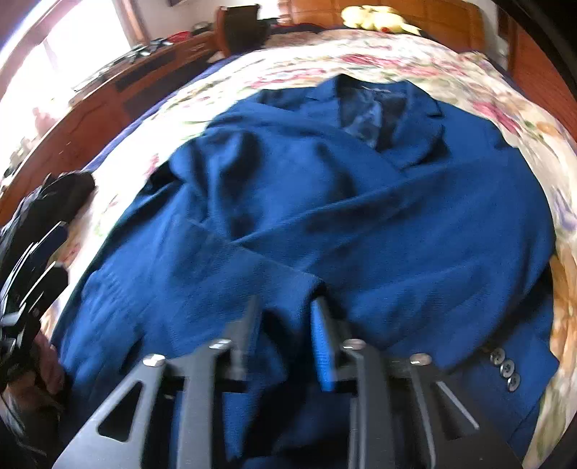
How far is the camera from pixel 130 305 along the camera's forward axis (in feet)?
0.49

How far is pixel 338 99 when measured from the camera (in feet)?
0.93

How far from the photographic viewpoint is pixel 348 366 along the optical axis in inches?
2.67

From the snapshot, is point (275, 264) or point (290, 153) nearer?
point (275, 264)

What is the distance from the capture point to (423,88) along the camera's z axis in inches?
12.31

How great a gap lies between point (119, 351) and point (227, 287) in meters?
0.11

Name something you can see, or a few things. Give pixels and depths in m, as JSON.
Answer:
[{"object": "folded-over sleeve", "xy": [285, 289], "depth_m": 0.129}]

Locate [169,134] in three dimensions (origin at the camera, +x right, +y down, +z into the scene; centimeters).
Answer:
(-23.5, -21.9, 37.0)

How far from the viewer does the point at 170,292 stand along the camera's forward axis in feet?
0.44

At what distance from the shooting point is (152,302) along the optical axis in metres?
0.15

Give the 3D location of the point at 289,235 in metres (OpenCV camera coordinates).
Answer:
(0.002, -0.005, 0.152)

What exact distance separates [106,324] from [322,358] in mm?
183

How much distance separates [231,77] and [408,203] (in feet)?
2.29

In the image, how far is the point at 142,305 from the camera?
148mm

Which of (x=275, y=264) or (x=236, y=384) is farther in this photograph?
(x=275, y=264)

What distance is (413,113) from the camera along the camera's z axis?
23.5cm

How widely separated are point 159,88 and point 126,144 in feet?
2.84

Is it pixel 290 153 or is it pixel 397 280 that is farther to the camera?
pixel 290 153
